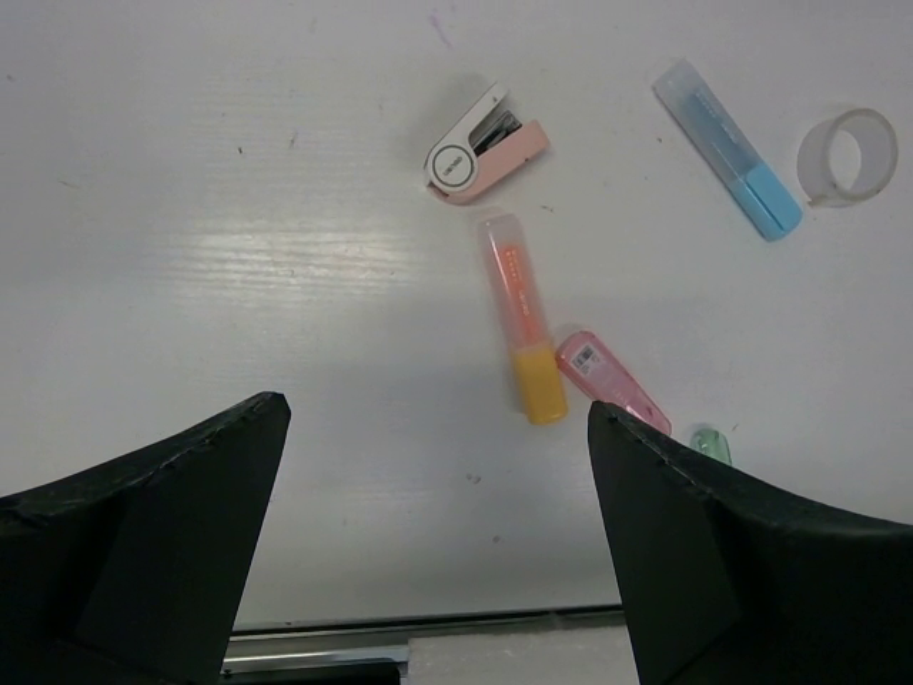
Q1. Tell the distance of the fingers tips to the pink marker @ (588,363).
A1. The gap between the jaw tips and the pink marker @ (588,363) is about 18.3 cm.

Q2. Fingertips to the blue marker @ (682,92): how far?
A2. Right now, the blue marker @ (682,92) is 26.2 cm from the gripper tips.

Q3. Looking at the image, how far left or right of the fingertips is the orange marker @ (508,264)?
A3. The sideways correction needed to align the end effector with the orange marker @ (508,264) is 3.3 cm to the right.

Q4. Tell me how far into the scene the orange marker @ (508,264) sits, measured from the camera.
A4. Measured from the camera, the orange marker @ (508,264) is 30.4 cm away.

